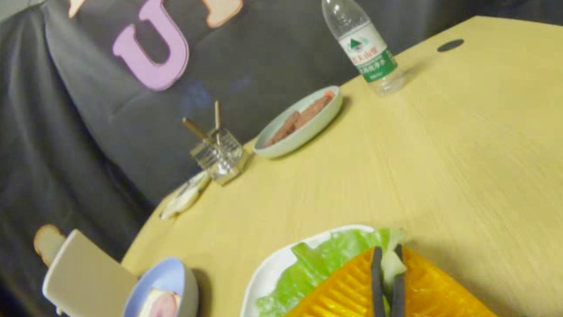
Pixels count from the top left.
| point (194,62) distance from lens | 87.0 cm. |
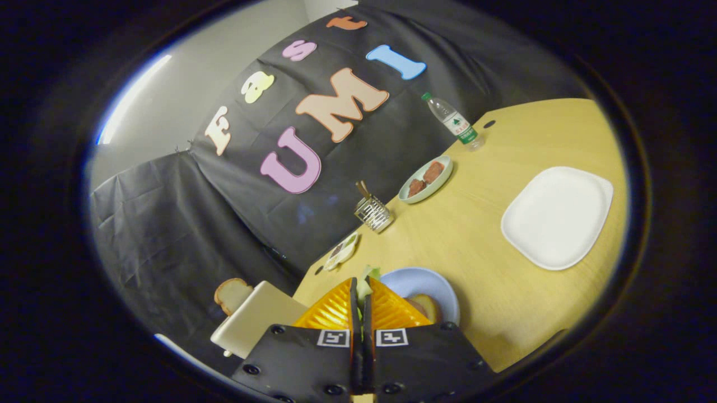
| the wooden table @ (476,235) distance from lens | 24.1 cm. |
